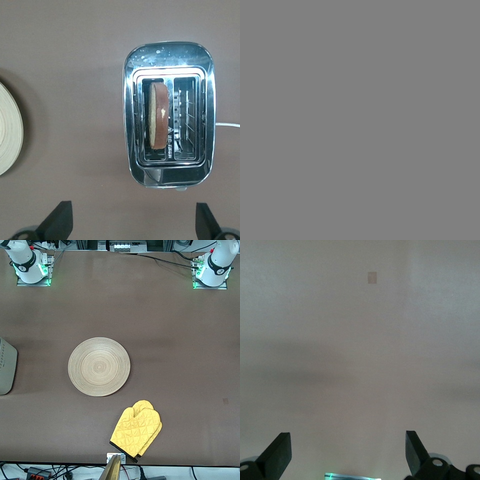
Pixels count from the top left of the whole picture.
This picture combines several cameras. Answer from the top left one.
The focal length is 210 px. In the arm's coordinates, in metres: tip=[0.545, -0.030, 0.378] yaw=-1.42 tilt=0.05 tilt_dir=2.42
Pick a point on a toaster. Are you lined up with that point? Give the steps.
Toaster: at (193, 59)
Where the gripper would land: (147, 147)
Offset right in the picture ≈ 0.076 m
Offset up in the picture ≈ 0.145 m
Picture right, in the arm's axes = (cos(yaw), sin(yaw)) = (cos(-1.42), sin(-1.42)) = (0.150, -0.989)
Picture up, in the arm's axes = (-sin(yaw), cos(yaw)) = (0.989, 0.150)
Move = offset right · picture right + offset up · picture up = 0.076 · (0.150, -0.989) + 0.145 · (0.989, 0.150) = (0.155, -0.053) m
Goal = tip + move = (0.545, -0.030) + (0.155, -0.053) = (0.700, -0.083) m
Distance to move = √(0.155² + (-0.053)²) = 0.164 m
Lined up (within 0.02 m)? 0.164 ≥ 0.02, so no
